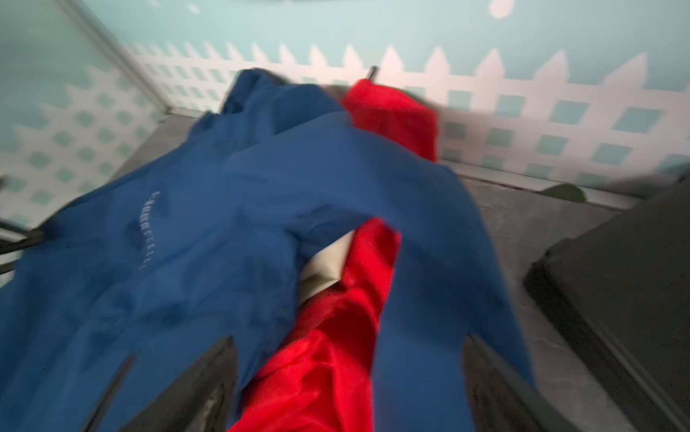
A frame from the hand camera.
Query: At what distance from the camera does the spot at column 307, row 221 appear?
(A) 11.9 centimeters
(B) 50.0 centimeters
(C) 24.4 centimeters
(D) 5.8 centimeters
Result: C
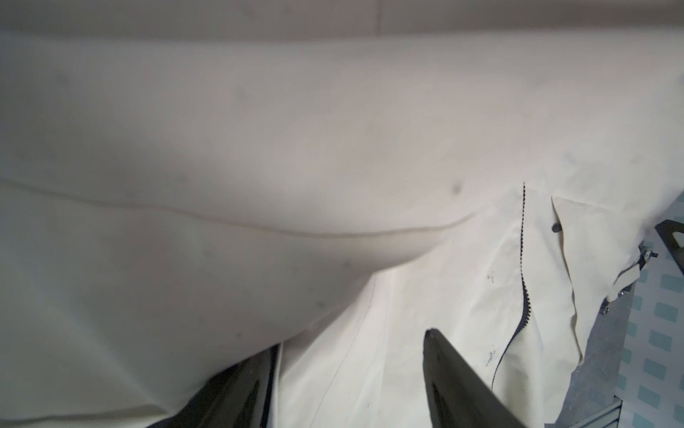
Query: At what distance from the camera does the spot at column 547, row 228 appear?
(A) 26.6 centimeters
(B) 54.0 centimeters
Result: A
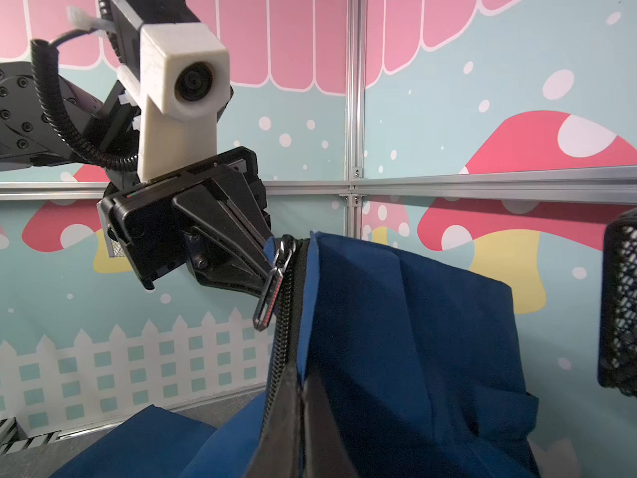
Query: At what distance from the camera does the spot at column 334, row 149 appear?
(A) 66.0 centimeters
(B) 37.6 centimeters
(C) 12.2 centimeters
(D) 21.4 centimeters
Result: A
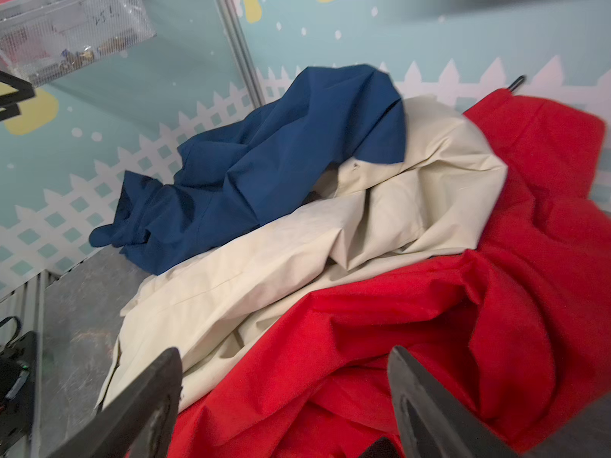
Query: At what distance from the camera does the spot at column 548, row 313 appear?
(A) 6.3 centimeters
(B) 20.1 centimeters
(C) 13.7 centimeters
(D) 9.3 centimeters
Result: B
